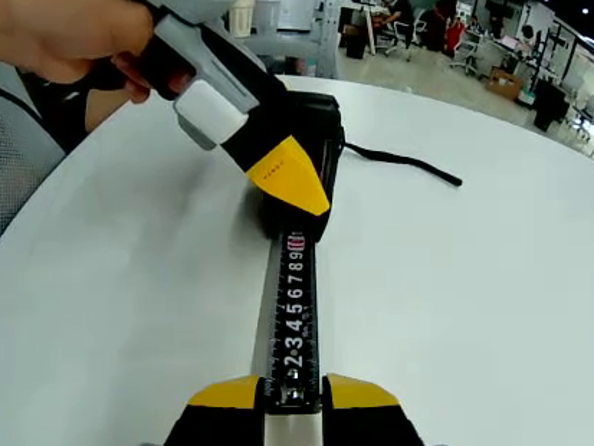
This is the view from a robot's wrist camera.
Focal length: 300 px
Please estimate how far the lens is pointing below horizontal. Around 45°
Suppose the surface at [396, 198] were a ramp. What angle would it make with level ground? Around 0°
